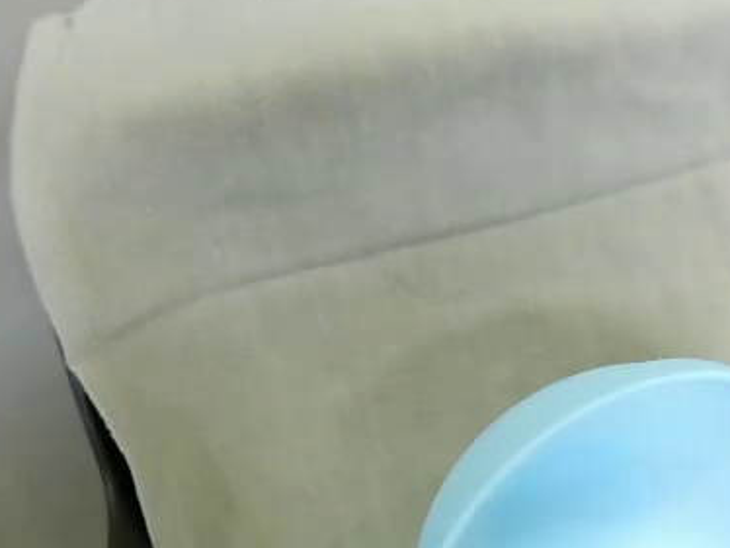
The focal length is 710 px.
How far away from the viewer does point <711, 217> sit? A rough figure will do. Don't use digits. Seven inches
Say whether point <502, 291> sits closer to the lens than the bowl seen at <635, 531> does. No
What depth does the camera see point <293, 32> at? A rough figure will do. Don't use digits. Seven inches
